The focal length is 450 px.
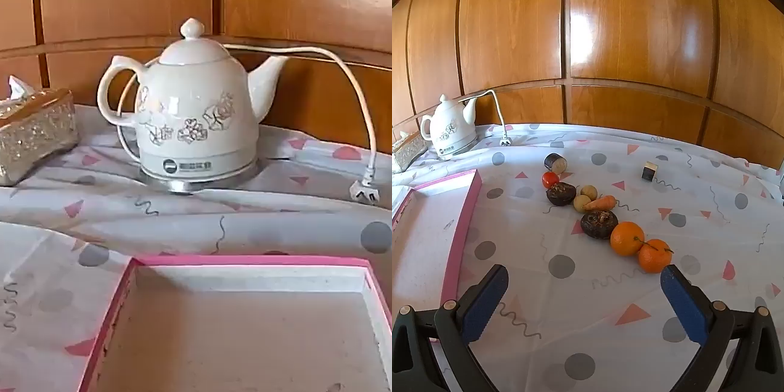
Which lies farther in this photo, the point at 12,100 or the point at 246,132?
the point at 12,100

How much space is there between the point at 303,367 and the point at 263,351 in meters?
0.029

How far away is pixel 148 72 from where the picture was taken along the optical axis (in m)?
0.526

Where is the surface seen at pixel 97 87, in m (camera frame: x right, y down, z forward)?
(-0.179, -0.200, 0.780)

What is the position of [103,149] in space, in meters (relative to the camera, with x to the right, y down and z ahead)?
(-0.141, -0.074, 0.673)

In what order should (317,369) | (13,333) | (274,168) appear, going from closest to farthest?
(317,369), (13,333), (274,168)

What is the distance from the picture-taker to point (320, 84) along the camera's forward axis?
565 mm

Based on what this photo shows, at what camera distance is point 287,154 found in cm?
59.1

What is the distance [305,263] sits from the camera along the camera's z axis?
332 millimetres

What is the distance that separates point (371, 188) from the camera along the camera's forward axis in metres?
0.457

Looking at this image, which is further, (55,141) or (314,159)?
(55,141)

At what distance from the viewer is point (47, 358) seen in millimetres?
293

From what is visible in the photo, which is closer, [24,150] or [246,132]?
[246,132]

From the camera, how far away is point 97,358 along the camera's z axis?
0.842 feet

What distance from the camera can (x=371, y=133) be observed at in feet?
1.449

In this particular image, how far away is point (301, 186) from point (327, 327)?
0.250m

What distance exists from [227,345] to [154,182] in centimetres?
29.4

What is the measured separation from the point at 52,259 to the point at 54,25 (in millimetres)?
540

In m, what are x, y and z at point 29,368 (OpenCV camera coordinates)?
(-0.121, 0.116, 0.284)

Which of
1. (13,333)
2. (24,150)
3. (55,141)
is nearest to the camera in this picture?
(13,333)

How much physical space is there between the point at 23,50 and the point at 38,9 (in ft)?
0.320

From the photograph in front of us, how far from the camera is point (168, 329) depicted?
309 millimetres

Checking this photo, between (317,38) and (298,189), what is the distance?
0.207 m
